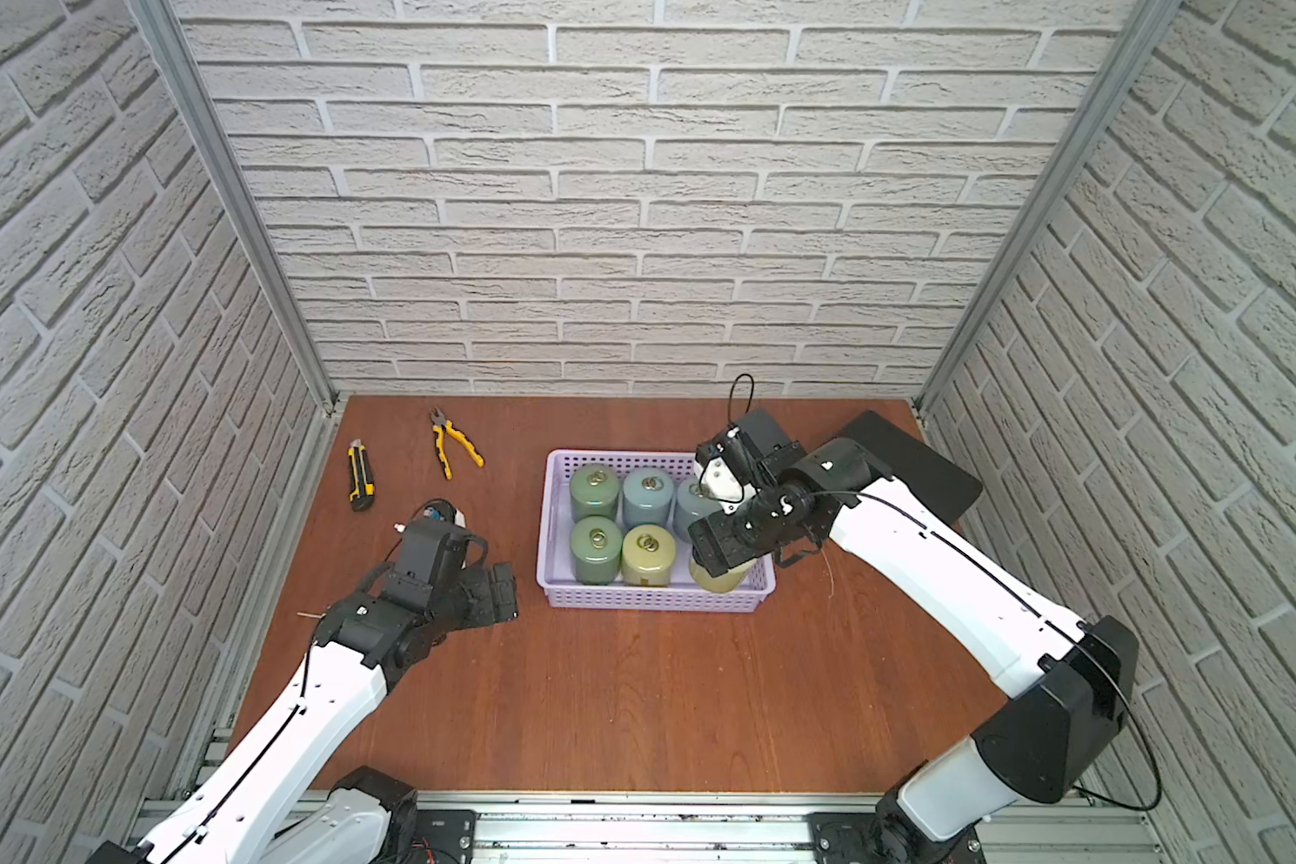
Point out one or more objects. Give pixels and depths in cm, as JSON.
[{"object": "yellow black pliers", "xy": [442, 425], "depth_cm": 116.3}, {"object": "yellow black utility knife", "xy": [362, 492], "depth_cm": 106.8}]
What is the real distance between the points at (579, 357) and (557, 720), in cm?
64.7
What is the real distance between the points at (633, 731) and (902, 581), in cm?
46.8
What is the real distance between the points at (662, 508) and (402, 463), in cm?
47.6
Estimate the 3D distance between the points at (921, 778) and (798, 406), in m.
0.73
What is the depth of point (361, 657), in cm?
52.2
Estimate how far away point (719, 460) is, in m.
0.65
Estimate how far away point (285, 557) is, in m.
1.02
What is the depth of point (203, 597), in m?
0.89
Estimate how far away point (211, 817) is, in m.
0.42
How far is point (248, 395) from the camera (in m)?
1.00
